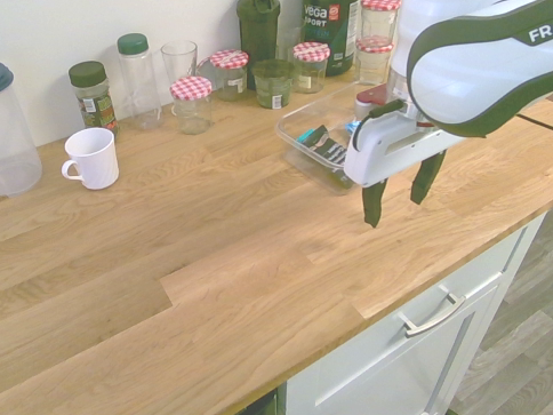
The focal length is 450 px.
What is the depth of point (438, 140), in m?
0.56
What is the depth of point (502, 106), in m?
0.34
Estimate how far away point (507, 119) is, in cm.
34.7
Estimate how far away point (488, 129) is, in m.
0.36
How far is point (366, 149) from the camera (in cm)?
50.1
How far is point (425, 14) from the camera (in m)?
0.44
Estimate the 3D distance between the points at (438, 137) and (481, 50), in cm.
24.1
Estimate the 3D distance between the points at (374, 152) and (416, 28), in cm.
13.7
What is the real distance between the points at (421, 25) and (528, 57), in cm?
15.0
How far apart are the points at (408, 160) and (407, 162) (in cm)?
0.3
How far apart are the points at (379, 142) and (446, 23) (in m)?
0.16
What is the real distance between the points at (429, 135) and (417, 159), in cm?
3.3
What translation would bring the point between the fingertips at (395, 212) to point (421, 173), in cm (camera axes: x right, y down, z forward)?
3.1, -5.5, -1.1
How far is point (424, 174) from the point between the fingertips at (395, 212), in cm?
6.5
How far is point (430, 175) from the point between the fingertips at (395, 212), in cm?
6.9
